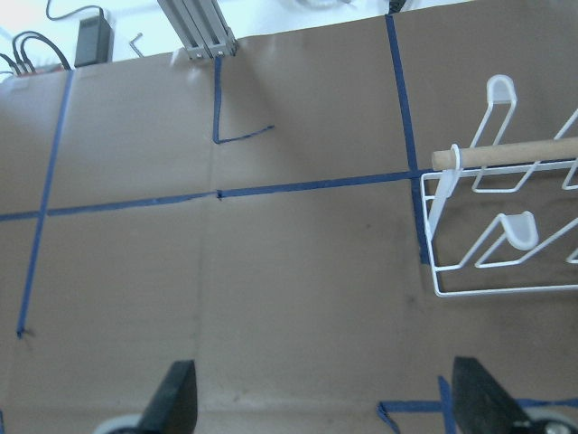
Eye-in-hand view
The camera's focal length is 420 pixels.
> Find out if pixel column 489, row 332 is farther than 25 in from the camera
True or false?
false
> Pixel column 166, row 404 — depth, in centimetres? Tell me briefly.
Seen from the camera, pixel column 166, row 404 lies at a depth of 11.6 cm.
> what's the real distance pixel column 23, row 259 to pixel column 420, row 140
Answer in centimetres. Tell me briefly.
Measured point to point, pixel column 23, row 259 and pixel column 420, row 140 are 52.5 cm apart.
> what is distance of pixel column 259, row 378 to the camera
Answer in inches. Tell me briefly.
The depth of pixel column 259, row 378 is 17.1 in.
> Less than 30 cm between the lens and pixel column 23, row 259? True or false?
false
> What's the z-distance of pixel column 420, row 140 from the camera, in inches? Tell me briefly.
The camera is separated from pixel column 420, row 140 by 19.2 in.
